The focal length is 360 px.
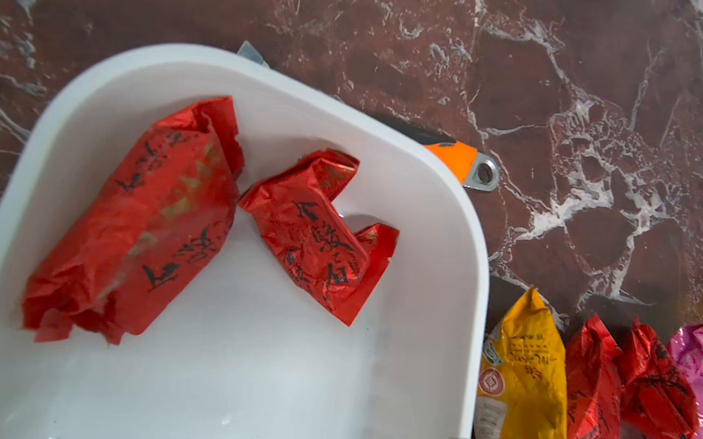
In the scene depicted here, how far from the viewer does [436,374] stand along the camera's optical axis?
0.154 meters

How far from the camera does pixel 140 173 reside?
0.113 m

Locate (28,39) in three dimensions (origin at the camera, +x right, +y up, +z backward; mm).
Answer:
(-142, 74, -154)

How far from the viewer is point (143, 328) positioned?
143 millimetres

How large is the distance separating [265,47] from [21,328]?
16.6 centimetres

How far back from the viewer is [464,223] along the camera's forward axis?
15.7 centimetres

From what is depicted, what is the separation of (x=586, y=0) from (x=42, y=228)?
1.348 feet

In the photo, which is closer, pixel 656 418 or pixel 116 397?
pixel 116 397

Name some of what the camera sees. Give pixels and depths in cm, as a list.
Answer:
- storage box (472, 266): 15.5 cm

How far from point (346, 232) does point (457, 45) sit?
17.4cm

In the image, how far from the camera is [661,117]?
1.175ft

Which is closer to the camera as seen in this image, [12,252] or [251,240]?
[12,252]

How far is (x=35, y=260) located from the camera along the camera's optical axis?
98mm

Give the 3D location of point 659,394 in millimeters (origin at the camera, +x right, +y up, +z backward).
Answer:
(199, -107, -243)

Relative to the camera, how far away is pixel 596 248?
0.952ft

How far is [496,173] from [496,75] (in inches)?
2.97

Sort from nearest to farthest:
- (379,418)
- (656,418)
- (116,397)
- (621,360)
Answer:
(116,397) → (379,418) → (656,418) → (621,360)

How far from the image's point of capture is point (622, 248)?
0.303 m
